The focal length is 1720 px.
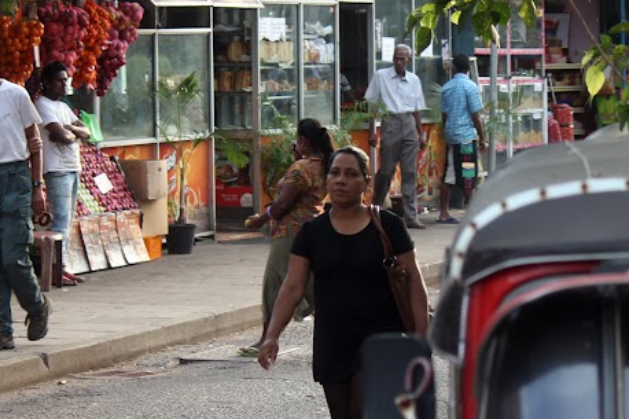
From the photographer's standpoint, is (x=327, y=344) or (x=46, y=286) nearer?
(x=327, y=344)

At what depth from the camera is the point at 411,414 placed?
3.16 metres

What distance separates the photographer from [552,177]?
130 inches

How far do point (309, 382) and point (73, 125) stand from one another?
5.27 m

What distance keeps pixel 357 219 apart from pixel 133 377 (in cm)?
458

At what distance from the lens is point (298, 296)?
7.05m

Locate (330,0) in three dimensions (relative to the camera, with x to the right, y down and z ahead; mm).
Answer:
(185, -2445, 20270)

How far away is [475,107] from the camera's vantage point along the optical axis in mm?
20535

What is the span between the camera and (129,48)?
17.4m

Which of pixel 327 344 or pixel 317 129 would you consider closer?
pixel 327 344

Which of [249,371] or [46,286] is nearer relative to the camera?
[249,371]

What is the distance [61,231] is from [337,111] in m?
6.41

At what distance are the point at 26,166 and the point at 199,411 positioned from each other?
2.22 metres

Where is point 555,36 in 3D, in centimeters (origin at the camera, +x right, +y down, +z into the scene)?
(362, -260, 2591)

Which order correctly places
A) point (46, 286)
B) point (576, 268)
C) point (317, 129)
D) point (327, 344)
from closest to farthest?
1. point (576, 268)
2. point (327, 344)
3. point (317, 129)
4. point (46, 286)

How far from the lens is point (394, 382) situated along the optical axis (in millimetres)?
3429

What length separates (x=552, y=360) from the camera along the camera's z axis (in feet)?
10.1

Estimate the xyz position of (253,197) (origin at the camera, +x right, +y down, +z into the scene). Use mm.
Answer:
(-691, -139, 19517)

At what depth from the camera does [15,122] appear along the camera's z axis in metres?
11.0

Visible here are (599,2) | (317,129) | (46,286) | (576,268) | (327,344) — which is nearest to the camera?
(576,268)

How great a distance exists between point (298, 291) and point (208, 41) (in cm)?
1160

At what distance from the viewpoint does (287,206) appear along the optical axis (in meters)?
9.95

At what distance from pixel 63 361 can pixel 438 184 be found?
1190cm
